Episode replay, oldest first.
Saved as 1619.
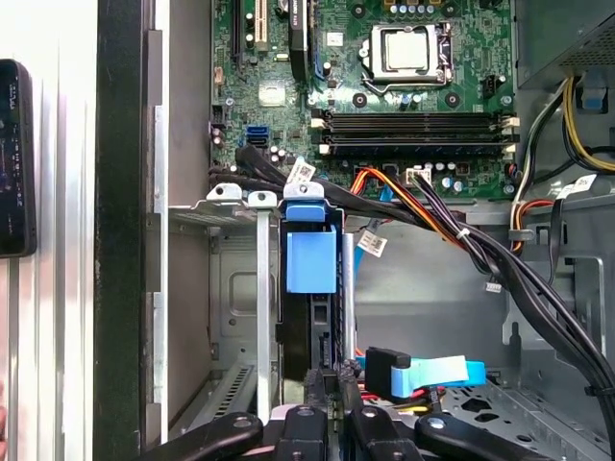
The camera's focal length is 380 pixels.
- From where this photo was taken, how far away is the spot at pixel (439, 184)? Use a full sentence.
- The distance from the camera to the spot at pixel (439, 184) comes out to 30.2 centimetres.
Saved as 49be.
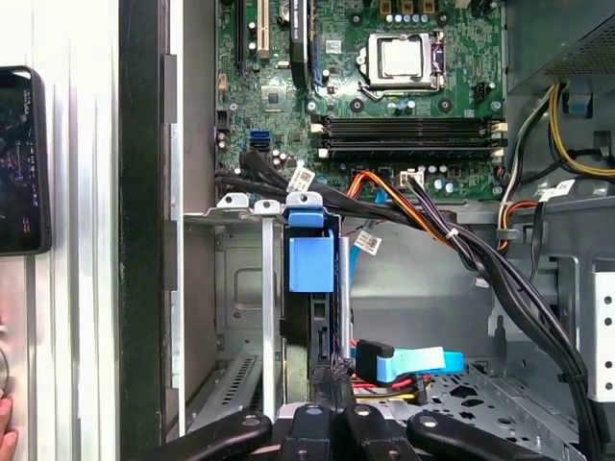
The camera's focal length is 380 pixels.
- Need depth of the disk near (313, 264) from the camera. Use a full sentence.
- The distance from the camera to the disk near (313, 264) is 18.1 centimetres.
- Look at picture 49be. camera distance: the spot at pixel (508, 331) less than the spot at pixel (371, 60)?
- Yes.
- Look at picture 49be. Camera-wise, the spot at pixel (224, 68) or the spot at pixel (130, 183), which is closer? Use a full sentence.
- Of the spot at pixel (224, 68) and the spot at pixel (130, 183), nearest the camera position is the spot at pixel (130, 183).
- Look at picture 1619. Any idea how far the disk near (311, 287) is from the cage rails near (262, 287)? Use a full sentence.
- The distance of the disk near (311, 287) from the cage rails near (262, 287) is about 2.2 centimetres.
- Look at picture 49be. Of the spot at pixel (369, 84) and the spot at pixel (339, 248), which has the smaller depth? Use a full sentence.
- Of the two, the spot at pixel (369, 84) and the spot at pixel (339, 248), the one nearest the camera is the spot at pixel (339, 248).
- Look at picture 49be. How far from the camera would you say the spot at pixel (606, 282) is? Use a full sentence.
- The z-distance from the camera to the spot at pixel (606, 282) is 17.5 centimetres.
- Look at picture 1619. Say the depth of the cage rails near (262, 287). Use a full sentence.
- The distance between the lens and the cage rails near (262, 287) is 16.5 centimetres.
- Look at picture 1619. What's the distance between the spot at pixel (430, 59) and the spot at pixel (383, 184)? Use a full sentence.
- In the real scene, the spot at pixel (430, 59) and the spot at pixel (383, 184) are separated by 10.9 centimetres, point to point.
